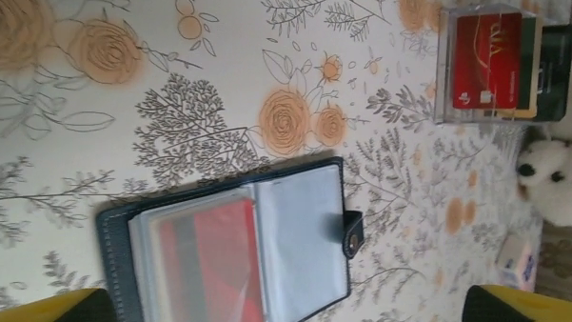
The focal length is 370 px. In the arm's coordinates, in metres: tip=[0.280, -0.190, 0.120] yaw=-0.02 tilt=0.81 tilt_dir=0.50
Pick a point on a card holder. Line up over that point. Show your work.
Card holder: at (283, 227)
Where the gripper would land: (141, 234)
Gap right in the picture ≈ 0.084 m
Gap up in the picture ≈ -0.011 m
Picture right, in the arm's axes = (cos(yaw), sin(yaw)) = (cos(-0.02), sin(-0.02)) = (1.000, -0.020)
Picture up, in the arm's axes = (-sin(yaw), cos(yaw)) = (0.020, 1.000)
Move = gap right · picture right + gap up · picture up = 0.084 · (1.000, -0.020) + (-0.011) · (0.020, 1.000) = (0.084, -0.013) m
New position = tip + move = (0.280, -0.190) + (0.084, -0.013) = (0.364, -0.203) m
Length of the move = √(0.084² + (-0.013)²) = 0.085 m
Lined up before moving (within 0.02 m)? 0.085 ≥ 0.02, so no
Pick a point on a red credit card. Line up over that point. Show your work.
Red credit card: at (488, 39)
Where the gripper would land: (141, 234)
Gap right in the picture ≈ 0.313 m
Gap up in the picture ≈ 0.127 m
Picture right, in the arm's axes = (cos(yaw), sin(yaw)) = (cos(-0.02), sin(-0.02)) = (1.000, -0.020)
Picture up, in the arm's axes = (-sin(yaw), cos(yaw)) = (0.020, 1.000)
Move = gap right · picture right + gap up · picture up = 0.313 · (1.000, -0.020) + 0.127 · (0.020, 1.000) = (0.316, 0.121) m
New position = tip + move = (0.280, -0.190) + (0.316, 0.121) = (0.596, -0.069) m
Length of the move = √(0.316² + 0.121²) = 0.338 m
Lined up before moving (within 0.02 m)? 0.338 ≥ 0.02, so no
